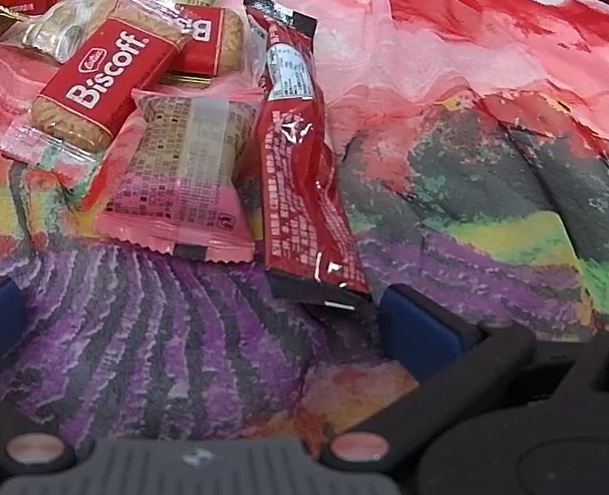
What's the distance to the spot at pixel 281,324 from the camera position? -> That's 14.7 centimeters.
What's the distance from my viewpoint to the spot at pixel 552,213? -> Close to 19.0 centimeters.
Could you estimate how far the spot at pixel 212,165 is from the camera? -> Roughly 15.9 centimeters from the viewpoint.
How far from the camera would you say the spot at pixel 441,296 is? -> The depth is 16.6 centimeters.
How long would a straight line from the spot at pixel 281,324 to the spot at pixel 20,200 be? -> I get 9.3 centimeters.
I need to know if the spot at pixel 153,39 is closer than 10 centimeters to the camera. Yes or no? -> No.
